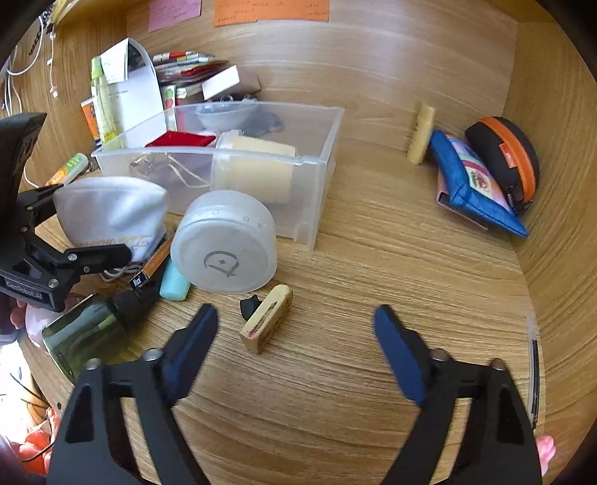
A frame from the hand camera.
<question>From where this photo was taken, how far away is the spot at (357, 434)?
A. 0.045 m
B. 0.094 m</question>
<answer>B</answer>
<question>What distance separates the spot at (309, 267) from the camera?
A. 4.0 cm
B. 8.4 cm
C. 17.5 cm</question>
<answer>C</answer>
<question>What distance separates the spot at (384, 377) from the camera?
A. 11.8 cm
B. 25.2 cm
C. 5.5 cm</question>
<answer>A</answer>
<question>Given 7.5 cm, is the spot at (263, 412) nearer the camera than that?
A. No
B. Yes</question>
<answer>A</answer>
